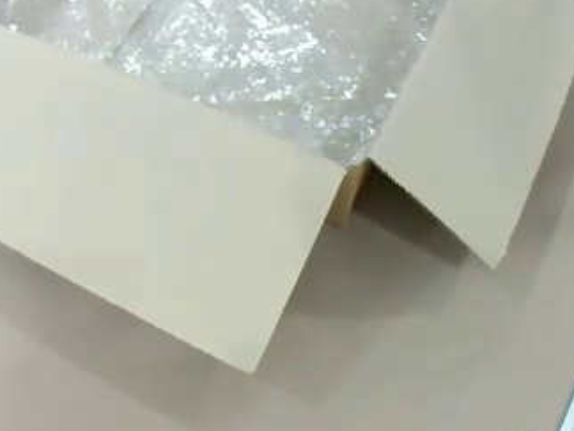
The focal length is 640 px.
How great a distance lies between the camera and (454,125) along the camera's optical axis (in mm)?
375

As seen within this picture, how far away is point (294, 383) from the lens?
0.412 meters

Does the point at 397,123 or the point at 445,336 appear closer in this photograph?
the point at 397,123

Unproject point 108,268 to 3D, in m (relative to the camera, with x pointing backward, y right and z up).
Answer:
(-0.377, -0.107, -0.031)

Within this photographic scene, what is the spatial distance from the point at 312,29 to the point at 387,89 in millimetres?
78

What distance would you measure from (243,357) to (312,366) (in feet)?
0.231

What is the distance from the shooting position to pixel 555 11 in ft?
1.434

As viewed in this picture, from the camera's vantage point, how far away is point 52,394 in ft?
1.348

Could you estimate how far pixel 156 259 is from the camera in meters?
0.371

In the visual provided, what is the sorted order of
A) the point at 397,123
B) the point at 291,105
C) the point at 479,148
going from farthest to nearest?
1. the point at 291,105
2. the point at 479,148
3. the point at 397,123

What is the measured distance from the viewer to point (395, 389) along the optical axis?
409mm

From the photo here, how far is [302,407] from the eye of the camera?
1.334 ft

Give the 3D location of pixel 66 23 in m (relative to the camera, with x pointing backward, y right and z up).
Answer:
(-0.497, -0.182, 0.161)

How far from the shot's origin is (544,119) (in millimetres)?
420

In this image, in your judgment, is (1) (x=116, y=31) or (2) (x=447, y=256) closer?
(2) (x=447, y=256)

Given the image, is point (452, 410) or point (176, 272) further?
point (452, 410)

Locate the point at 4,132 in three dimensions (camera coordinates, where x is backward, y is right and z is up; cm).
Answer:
(-39.1, -18.4, 5.7)

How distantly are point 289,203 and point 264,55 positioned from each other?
0.566ft

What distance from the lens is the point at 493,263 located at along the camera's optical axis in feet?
1.280

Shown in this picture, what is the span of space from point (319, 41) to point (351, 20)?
33 mm

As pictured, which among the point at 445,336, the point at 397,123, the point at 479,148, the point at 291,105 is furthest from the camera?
the point at 291,105

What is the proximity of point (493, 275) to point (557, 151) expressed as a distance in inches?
4.61

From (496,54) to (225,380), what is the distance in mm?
280
